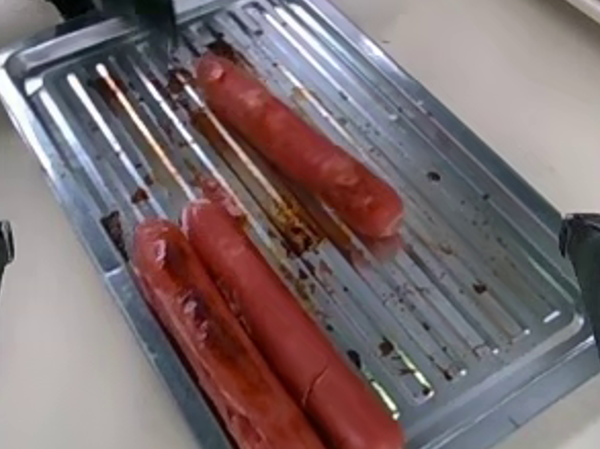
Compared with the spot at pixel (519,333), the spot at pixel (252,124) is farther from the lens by four centimetres.
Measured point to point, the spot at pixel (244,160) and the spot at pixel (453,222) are eight centimetres apart.
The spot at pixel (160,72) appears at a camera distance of thirty-four centimetres.
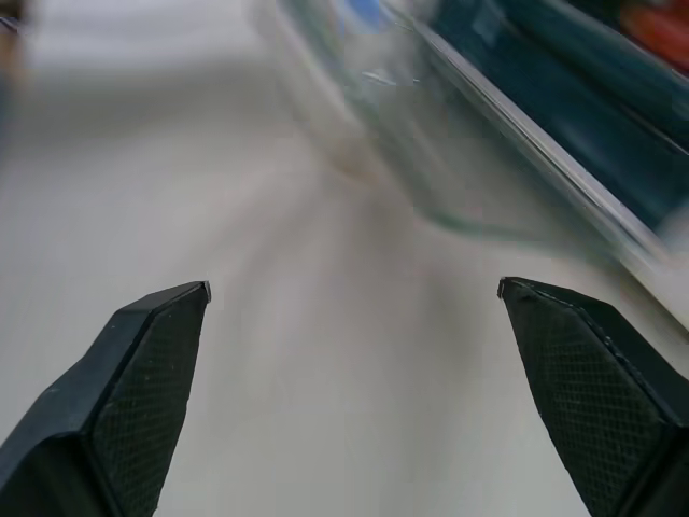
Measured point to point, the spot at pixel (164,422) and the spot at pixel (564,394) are seven centimetres apart.
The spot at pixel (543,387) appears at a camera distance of eight centimetres.
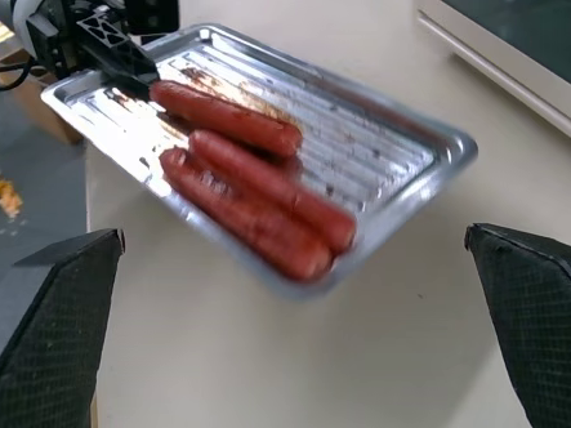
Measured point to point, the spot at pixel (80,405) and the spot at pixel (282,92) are twenty-nine centimetres apart.
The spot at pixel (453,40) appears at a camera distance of thirty-six centimetres.
